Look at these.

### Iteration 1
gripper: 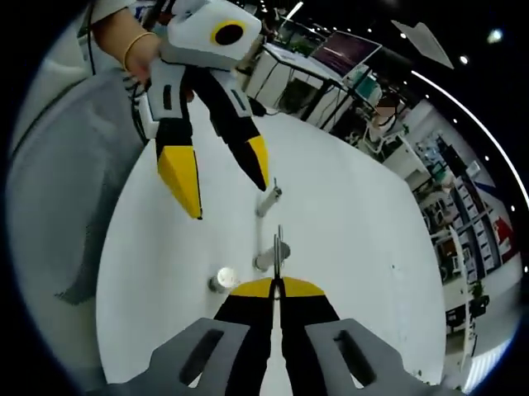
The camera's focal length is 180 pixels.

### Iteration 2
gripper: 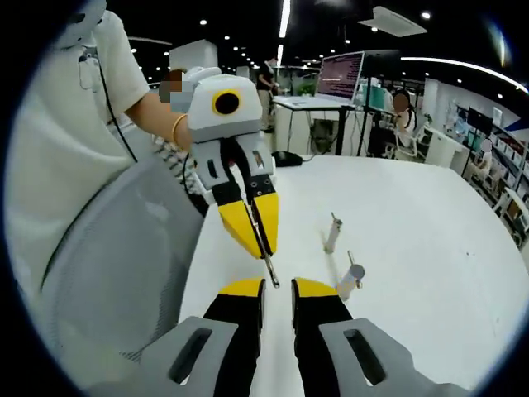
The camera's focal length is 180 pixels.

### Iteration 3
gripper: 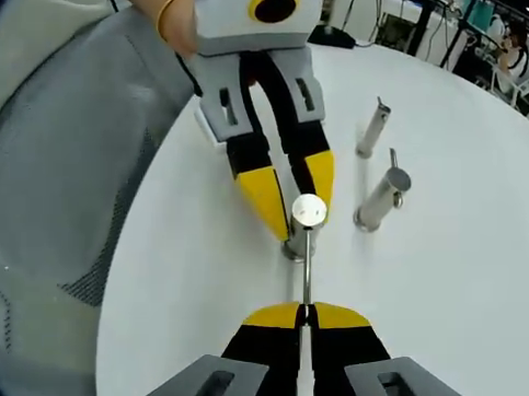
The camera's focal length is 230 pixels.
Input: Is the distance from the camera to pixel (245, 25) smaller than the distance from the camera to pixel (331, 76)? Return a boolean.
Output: True
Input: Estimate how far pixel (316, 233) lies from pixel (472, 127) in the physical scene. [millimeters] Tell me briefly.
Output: 391 mm or so.
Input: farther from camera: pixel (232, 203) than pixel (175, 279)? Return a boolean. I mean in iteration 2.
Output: False
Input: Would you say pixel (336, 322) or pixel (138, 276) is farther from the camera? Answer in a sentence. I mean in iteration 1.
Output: Pixel (138, 276) is further.
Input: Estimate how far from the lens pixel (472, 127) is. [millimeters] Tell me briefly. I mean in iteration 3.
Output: 272 mm, roughly.
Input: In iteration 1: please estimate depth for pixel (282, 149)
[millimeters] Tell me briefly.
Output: Around 400 mm.
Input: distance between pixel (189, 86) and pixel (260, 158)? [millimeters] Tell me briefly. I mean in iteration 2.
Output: Roughly 113 mm in a straight line.
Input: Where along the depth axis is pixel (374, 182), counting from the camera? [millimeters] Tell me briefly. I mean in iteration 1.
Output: 558 mm from the camera.
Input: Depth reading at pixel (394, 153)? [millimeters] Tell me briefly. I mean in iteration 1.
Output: Roughly 2865 mm from the viewpoint.
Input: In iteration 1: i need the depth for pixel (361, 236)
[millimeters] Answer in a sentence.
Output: It's about 361 mm away.
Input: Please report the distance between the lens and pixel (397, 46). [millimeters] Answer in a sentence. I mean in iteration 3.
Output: I'd estimate 1720 mm.
